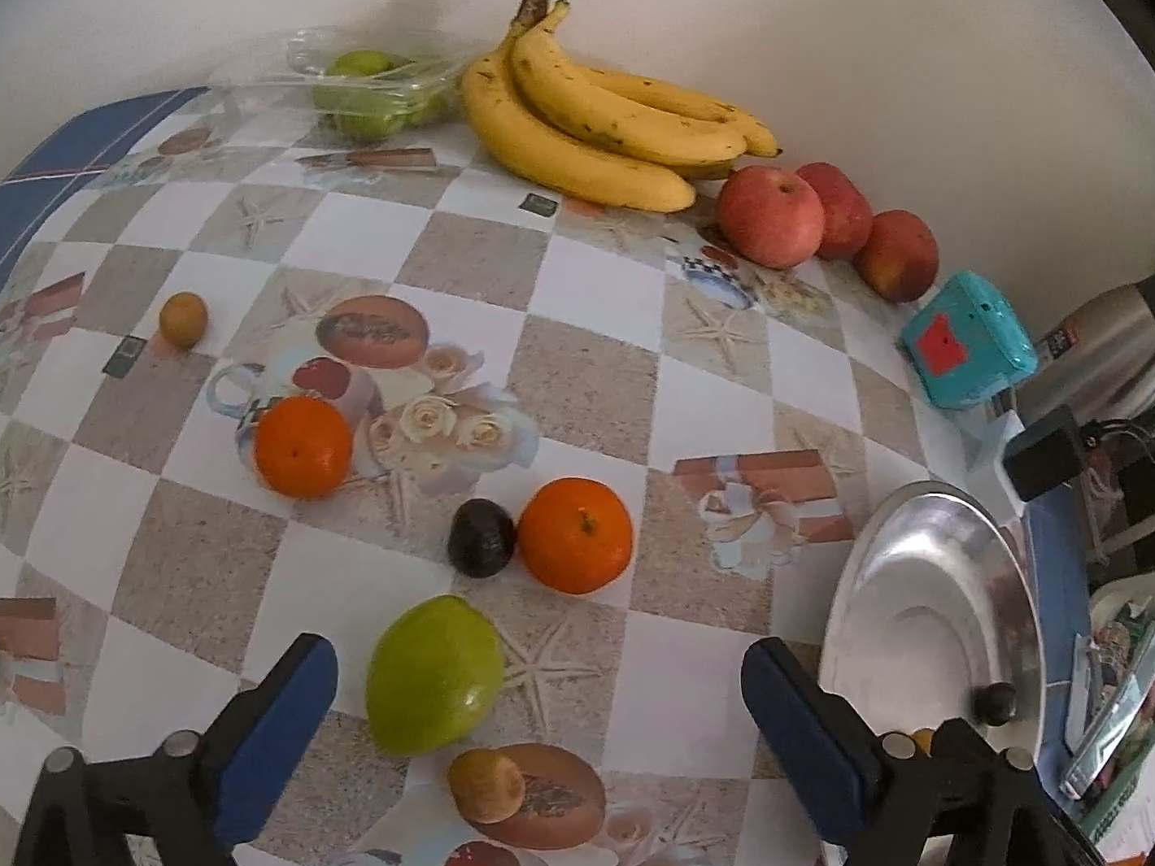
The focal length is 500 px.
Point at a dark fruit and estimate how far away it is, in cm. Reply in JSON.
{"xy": [479, 537], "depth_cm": 16.3}
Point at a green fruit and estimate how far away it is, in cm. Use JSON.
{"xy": [434, 675], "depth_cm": 13.2}
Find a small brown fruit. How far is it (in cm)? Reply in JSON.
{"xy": [183, 320], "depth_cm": 17.4}
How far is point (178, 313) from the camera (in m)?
0.17
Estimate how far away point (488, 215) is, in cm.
24.8
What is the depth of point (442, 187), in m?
0.25
